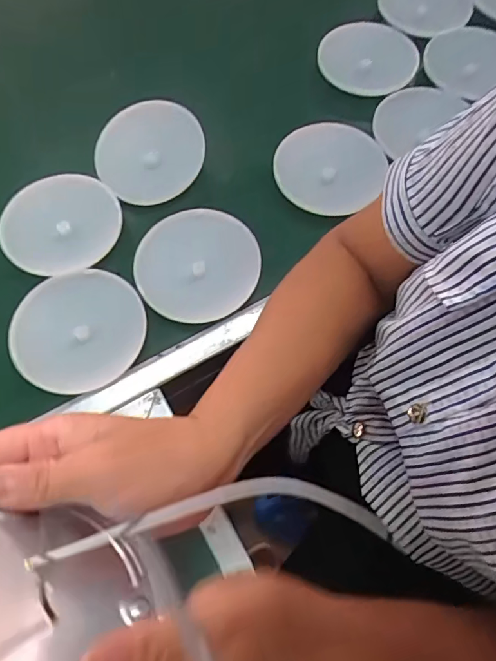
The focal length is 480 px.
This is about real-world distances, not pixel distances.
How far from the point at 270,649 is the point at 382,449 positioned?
199mm

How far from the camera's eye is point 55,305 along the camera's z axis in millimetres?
413

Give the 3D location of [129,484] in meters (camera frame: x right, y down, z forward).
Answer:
(-0.051, 0.066, 0.204)

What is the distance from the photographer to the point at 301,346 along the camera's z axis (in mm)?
297

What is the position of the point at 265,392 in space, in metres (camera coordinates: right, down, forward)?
(0.010, 0.036, 0.273)

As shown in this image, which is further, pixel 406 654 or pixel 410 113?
pixel 410 113

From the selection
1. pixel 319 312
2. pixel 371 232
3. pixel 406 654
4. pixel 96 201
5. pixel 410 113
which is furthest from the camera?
pixel 410 113

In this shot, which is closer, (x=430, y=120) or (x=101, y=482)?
(x=101, y=482)

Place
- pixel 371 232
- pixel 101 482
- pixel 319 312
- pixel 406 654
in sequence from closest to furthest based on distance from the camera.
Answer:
pixel 101 482 → pixel 406 654 → pixel 319 312 → pixel 371 232

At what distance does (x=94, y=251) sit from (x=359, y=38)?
15.17 inches

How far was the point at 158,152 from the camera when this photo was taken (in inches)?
19.36

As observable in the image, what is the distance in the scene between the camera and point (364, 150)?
19.41 inches

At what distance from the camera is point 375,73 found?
54.6cm

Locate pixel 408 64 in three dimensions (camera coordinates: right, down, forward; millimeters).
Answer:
(185, -307, 548)

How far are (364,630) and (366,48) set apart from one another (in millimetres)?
569

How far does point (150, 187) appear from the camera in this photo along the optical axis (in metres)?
0.497

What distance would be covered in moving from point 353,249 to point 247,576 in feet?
0.775

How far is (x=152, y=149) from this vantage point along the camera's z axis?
0.492 m

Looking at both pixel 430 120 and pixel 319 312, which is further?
pixel 430 120

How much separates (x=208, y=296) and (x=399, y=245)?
18.0 centimetres

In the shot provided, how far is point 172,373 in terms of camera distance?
15.83 inches

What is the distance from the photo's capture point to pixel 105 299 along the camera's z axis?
424 mm

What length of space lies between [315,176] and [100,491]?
383 millimetres
